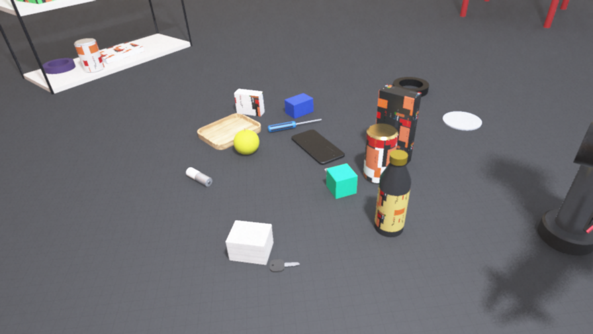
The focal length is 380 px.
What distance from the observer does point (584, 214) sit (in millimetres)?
647

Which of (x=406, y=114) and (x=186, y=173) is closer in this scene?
(x=406, y=114)

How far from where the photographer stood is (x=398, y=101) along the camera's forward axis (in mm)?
835

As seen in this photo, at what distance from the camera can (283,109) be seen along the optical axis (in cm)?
118.2

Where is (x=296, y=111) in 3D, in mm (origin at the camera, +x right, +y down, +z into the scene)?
(-1, -161, 1120)

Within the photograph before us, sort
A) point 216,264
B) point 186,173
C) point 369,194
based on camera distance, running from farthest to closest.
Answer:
point 186,173 > point 369,194 > point 216,264

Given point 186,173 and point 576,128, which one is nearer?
point 186,173

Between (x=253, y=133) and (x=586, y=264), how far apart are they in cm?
72.3

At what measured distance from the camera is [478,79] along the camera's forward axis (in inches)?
51.58

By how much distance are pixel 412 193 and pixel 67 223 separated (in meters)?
0.731

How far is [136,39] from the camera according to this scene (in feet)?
6.031

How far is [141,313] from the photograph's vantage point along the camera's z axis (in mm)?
618

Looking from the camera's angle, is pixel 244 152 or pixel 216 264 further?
pixel 244 152

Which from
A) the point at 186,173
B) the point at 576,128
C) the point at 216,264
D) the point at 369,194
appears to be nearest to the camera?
the point at 216,264

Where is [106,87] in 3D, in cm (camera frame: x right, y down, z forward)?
(-67.9, -28.3, 137.4)

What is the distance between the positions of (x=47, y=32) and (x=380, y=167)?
199.9 cm

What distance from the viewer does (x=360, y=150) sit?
98.2 cm

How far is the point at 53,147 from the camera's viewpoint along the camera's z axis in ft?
3.448

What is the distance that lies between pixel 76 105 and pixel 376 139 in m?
1.015

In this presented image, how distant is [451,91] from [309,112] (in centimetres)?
47.5

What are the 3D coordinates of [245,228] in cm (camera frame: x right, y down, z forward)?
(-9.3, 11.2, 69.4)

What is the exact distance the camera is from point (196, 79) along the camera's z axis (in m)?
1.407

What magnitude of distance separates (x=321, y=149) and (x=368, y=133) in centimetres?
18.4
